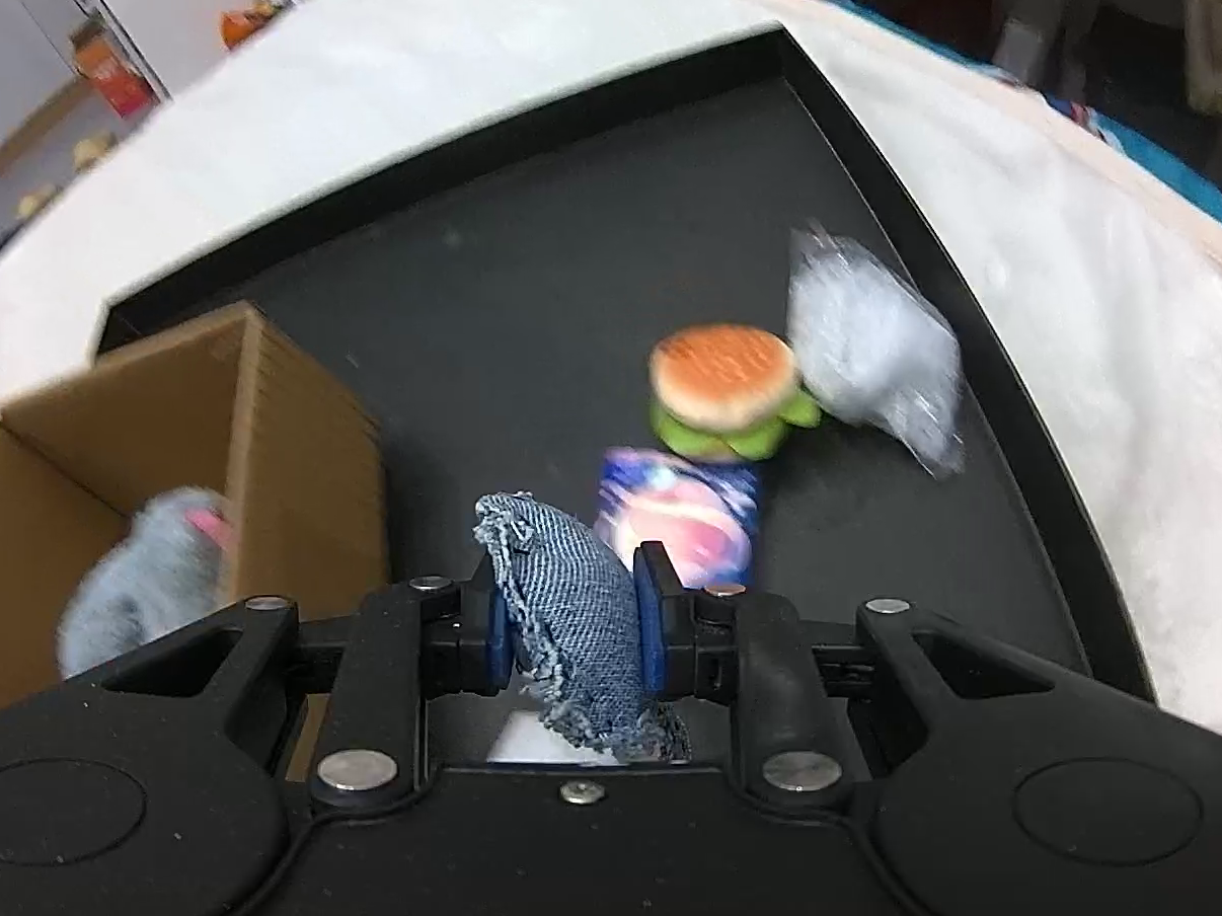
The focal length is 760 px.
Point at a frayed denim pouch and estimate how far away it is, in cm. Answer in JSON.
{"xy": [577, 614], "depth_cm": 11.2}
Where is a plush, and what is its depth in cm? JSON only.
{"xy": [140, 584], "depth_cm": 19.6}
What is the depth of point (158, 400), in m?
0.235
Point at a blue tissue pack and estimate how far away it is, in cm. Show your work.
Position in the image: (686, 513)
Endpoints: (598, 505), (753, 534)
Size in pixels = sqrt((753 - 598)^2 + (534 - 505)^2) = 158 px
True size ≈ 4.8 cm
Depth = focal length * true size / size in pixels = 760 * 4.8 / 158 = 23.1 cm
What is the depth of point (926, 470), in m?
0.223
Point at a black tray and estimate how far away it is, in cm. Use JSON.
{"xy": [519, 301], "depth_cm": 30.7}
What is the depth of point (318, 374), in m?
0.235
